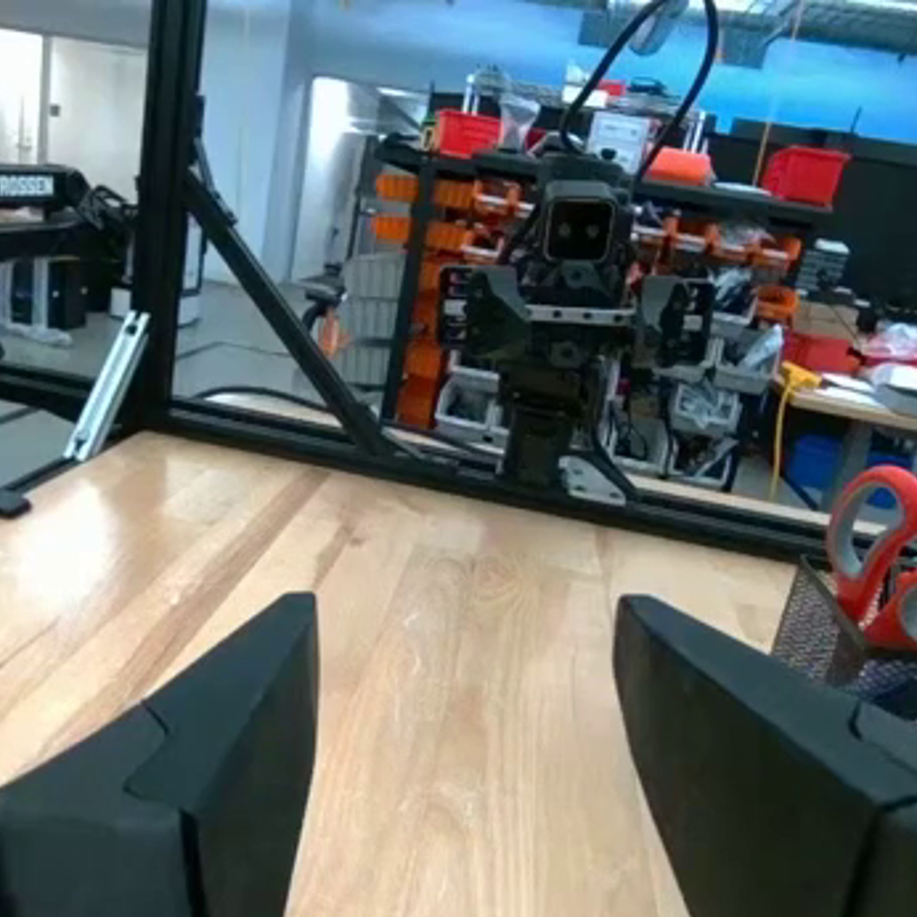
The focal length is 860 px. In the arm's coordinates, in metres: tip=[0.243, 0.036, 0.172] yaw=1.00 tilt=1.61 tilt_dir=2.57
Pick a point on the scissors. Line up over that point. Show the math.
Scissors: at (910, 626)
Where the gripper would land: below the image
Error right in the image ≈ 0.212 m
Error up in the image ≈ 0.203 m
Image right, in the arm's axes = (cos(yaw), sin(yaw)) = (cos(1.00), sin(1.00)) = (0.540, 0.841)
Image up, in the arm's axes = (-sin(yaw), cos(yaw)) = (-0.841, 0.540)
Move = error right × image right + error up × image up = 0.212 × (0.540, 0.841) + 0.203 × (-0.841, 0.540) = (-0.056, 0.288) m
New position = tip + move = (0.243, 0.036) + (-0.056, 0.288) = (0.187, 0.324) m
Length of the move = √((-0.056)² + 0.288²) = 0.293 m
Already lined up (within 0.02 m)? 0.293 ≥ 0.02, so no
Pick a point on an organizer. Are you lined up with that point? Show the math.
Organizer: at (820, 647)
Where the gripper would land: below the image
Error right in the image ≈ 0.213 m
Error up in the image ≈ 0.253 m
Image right, in the arm's axes = (cos(yaw), sin(yaw)) = (cos(1.00), sin(1.00)) = (0.540, 0.841)
Image up, in the arm's axes = (-sin(yaw), cos(yaw)) = (-0.841, 0.540)
Move = error right × image right + error up × image up = 0.213 × (0.540, 0.841) + 0.253 × (-0.841, 0.540) = (-0.098, 0.316) m
New position = tip + move = (0.243, 0.036) + (-0.098, 0.316) = (0.145, 0.352) m
Length of the move = √((-0.098)² + 0.316²) = 0.331 m
Lined up (within 0.02 m)? 0.331 ≥ 0.02, so no
